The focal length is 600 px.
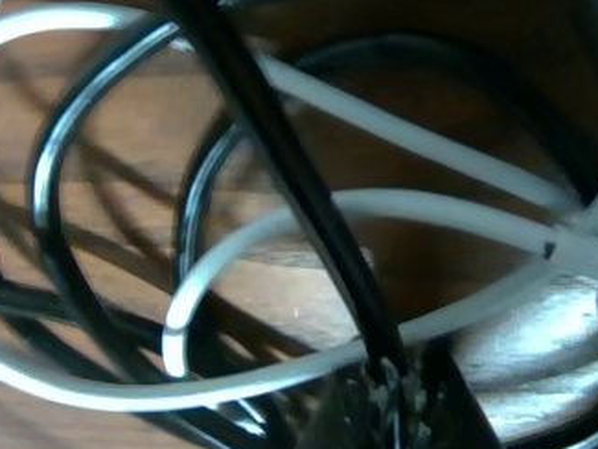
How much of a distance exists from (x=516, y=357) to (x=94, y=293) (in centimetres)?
7.5

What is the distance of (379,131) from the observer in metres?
0.074

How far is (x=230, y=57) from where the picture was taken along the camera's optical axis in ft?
0.240

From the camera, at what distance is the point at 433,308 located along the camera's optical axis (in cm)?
9.2

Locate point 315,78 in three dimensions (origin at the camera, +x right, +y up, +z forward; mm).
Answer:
(2, 19, 77)

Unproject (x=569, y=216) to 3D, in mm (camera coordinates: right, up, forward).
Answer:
(34, 1, 72)

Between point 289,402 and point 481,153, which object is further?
point 289,402

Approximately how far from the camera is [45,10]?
85 mm

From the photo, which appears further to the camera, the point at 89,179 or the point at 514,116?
the point at 89,179

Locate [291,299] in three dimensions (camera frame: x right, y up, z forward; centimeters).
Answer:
(-0.1, -1.2, 10.2)

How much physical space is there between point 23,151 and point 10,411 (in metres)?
0.073

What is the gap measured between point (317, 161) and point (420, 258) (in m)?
0.021

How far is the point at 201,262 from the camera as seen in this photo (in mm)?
99

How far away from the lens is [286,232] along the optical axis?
0.093 meters

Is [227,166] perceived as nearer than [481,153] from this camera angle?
No

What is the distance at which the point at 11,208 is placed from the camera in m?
0.113

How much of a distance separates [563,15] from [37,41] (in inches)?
2.91

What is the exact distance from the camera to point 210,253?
0.098 meters

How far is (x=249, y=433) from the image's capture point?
0.117 m

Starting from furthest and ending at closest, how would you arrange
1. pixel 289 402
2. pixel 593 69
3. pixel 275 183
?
pixel 289 402 → pixel 275 183 → pixel 593 69

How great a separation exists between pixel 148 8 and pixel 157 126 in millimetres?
18

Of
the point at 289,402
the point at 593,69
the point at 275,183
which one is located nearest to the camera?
the point at 593,69
